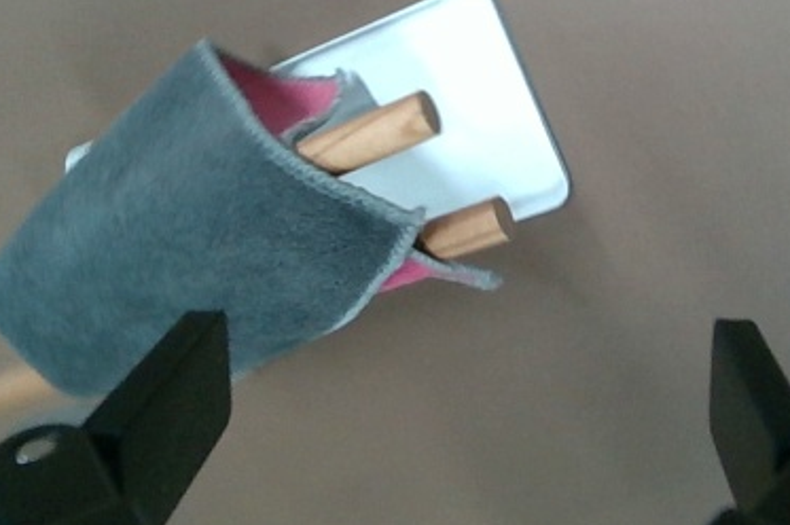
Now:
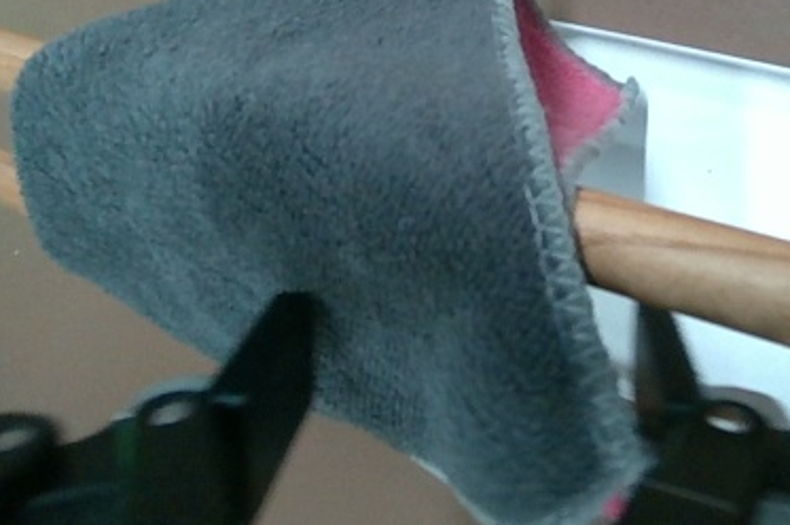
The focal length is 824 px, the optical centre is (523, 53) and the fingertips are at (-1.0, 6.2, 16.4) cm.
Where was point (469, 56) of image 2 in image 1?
[219, 119]
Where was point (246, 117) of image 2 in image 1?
[125, 222]
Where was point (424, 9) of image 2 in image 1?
[183, 113]
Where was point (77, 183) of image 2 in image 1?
[58, 328]
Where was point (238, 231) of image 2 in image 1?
[159, 281]
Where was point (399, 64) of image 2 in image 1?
[184, 147]
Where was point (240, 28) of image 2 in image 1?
[89, 189]
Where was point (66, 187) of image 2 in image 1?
[53, 337]
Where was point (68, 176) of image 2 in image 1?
[51, 328]
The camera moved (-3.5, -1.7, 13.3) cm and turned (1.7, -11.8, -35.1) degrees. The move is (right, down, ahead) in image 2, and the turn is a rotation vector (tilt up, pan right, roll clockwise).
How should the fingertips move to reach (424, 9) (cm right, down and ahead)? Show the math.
Same point in image 1: (183, 113)
Lens distortion: too large to triangulate
Estimated depth ≈ 16.0 cm
Right of the camera = (x - centre x) × depth / focal length = (424 - 523) × 16.0 / 824 = -1.9 cm
Down from the camera = (y - centre y) × depth / focal length = (9 - 53) × 16.0 / 824 = -0.9 cm
Offset = (right, down, depth) - fingertips = (-1.9, -0.9, 16.0) - (-1.0, 6.2, 16.4) = (-0.9, -7.1, -0.4) cm
Would closing now pinch that exact spot? no
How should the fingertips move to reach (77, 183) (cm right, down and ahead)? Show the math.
Same point in image 1: (58, 328)
Lens distortion: small
Without the rotation = (58, 328) rotated by (-1.7, 11.8, 35.1) degrees = (180, 84)
Shift in x = 180 - 77 = 103 px
Pixels from centre = 180 - 523 = -343 px
Depth = (focal length × move right - pixels from centre × move ahead) / shift = (824 × (-3.5) - (-343) × 13.3) / 103 = (-2884 - (-4561.9)) / 103 = 1677.9 / 103 = 16.3 cm
Right of the camera = (x - centre x) × depth / focal length = (77 - 523) × 16.3 / 824 = -8.8 cm
Down from the camera = (y - centre y) × depth / focal length = (183 - 53) × 16.3 / 824 = 2.6 cm
Offset = (right, down, depth) - fingertips = (-8.8, 2.6, 16.3) - (-1.0, 6.2, 16.4) = (-7.8, -3.6, -0.1) cm
Would closing now pinch that exact spot? no
